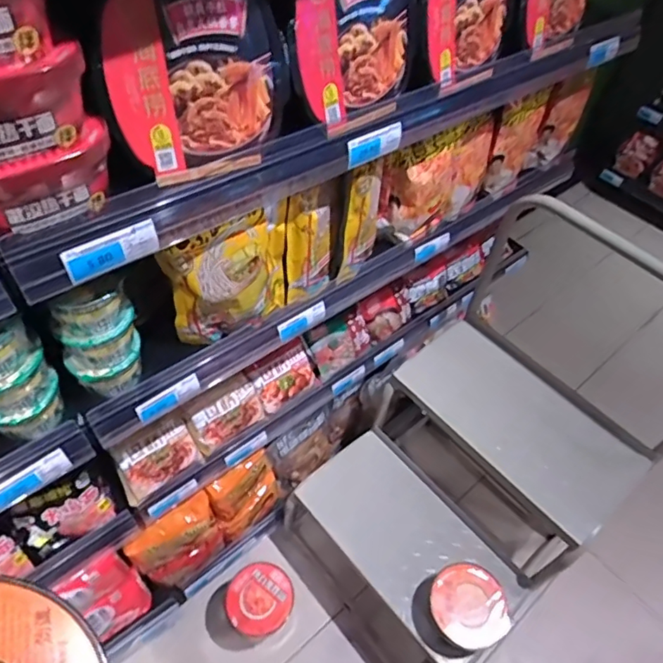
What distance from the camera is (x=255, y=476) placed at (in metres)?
1.224

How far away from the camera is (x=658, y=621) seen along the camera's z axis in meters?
1.347

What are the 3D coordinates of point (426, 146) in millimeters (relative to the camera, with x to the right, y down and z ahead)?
(160, -310, 889)

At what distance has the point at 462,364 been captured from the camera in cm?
122.7

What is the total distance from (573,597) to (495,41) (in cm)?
131.5

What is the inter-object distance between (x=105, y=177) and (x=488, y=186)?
2.677ft

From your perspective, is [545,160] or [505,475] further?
[545,160]

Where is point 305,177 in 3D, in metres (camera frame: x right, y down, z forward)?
(-0.034, -0.204, 0.705)

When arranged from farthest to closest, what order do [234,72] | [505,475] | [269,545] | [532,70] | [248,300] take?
[269,545] → [505,475] → [532,70] → [248,300] → [234,72]

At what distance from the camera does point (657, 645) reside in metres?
1.333

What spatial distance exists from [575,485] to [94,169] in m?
1.009

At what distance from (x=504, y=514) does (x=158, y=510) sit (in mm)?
1023

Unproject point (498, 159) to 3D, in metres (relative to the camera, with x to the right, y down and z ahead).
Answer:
(0.337, -0.346, 1.069)

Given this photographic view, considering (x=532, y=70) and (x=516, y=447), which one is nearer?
(x=532, y=70)

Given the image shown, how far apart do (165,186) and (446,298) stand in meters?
0.930

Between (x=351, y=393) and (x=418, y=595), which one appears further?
(x=351, y=393)

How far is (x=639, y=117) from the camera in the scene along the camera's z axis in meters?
2.355

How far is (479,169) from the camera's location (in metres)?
1.025

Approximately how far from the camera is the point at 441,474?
1.670 metres

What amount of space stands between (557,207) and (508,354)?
0.398 m

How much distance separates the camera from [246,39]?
0.550 meters

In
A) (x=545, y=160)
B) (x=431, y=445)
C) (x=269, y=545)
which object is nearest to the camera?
(x=545, y=160)

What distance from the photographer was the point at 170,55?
520 mm
